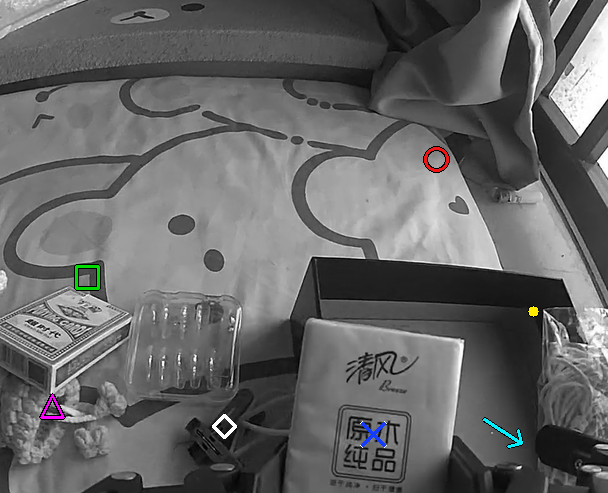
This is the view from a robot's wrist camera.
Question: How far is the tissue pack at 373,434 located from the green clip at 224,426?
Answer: 0.143 m

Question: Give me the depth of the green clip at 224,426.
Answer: 0.239 m

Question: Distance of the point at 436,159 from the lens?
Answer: 0.465 m

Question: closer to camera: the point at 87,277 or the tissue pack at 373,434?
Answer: The tissue pack at 373,434

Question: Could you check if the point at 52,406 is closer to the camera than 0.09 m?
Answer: No

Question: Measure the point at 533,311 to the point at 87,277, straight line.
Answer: 0.342 m

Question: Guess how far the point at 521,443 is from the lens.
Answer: 0.276 m

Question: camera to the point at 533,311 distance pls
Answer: 0.324 m

